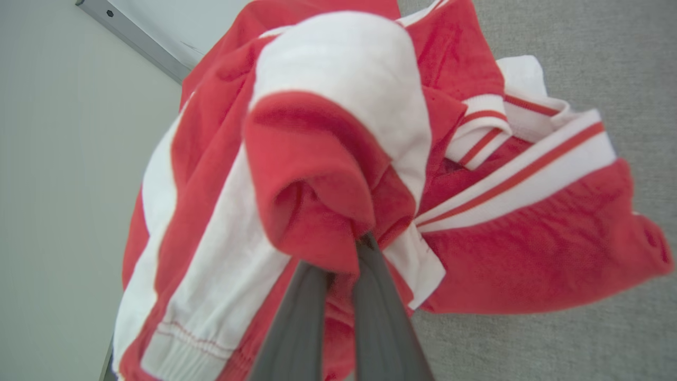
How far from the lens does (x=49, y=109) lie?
34.5cm

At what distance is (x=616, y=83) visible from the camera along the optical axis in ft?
0.371

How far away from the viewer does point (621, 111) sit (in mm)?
110

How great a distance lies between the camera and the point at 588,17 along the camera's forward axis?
0.424ft

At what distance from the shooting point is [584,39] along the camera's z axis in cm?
12.6

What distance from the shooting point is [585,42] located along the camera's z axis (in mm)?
125

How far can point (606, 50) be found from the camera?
0.391ft
